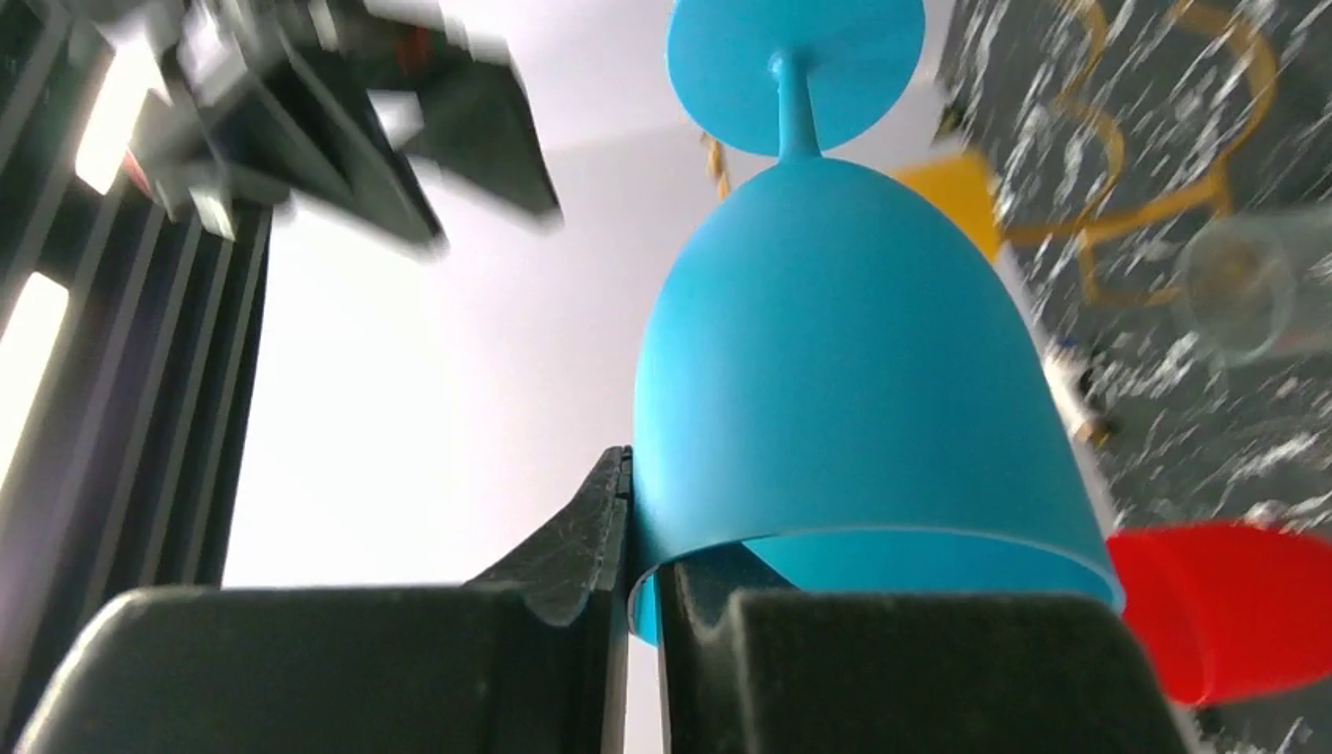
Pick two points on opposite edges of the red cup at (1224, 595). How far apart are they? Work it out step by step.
Real size ≈ 8.0 cm
Edges: (1218, 523), (1233, 700)
Apparent size = √((1233 − 1218)² + (700 − 523)²) = 178 px
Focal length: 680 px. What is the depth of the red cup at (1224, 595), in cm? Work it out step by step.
Distance = focal length × real size ÷ apparent size = 680 × 8.0 ÷ 178 = 30.6 cm
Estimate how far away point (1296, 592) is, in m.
0.297
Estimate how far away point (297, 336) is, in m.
0.911
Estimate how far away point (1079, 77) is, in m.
0.600
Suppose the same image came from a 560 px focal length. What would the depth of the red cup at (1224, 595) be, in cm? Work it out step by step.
Distance = focal length × real size ÷ apparent size = 560 × 8.0 ÷ 178 = 25.2 cm
